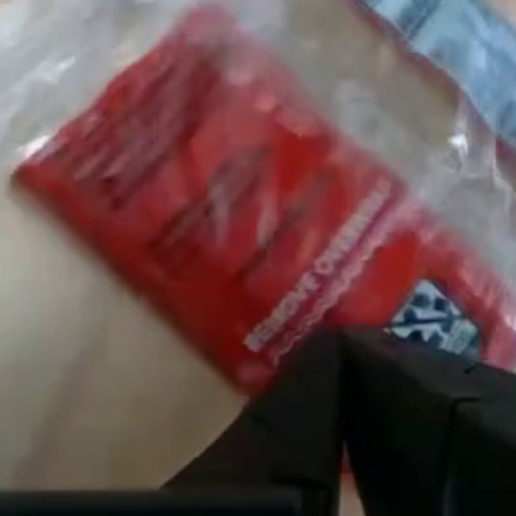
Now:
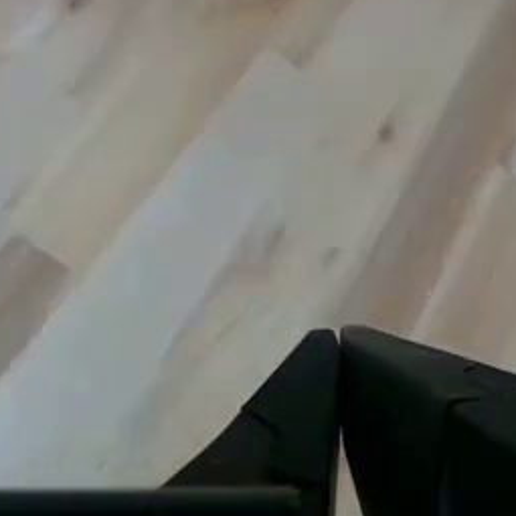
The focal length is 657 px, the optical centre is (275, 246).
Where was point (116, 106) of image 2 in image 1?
out of view
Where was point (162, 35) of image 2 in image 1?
out of view
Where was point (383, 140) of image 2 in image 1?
out of view
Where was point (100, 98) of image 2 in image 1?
out of view
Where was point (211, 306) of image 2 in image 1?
out of view
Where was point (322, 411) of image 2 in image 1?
on the gripper
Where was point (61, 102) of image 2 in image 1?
out of view
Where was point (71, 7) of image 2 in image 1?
out of view
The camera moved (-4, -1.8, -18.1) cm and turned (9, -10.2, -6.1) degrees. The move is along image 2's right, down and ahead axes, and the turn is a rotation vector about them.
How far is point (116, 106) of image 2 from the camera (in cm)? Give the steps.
Match in image 1: out of view, so can't triangulate
Depth ≈ 30.0 cm
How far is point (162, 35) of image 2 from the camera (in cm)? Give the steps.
Match in image 1: out of view, so can't triangulate
Depth ≈ 32.4 cm
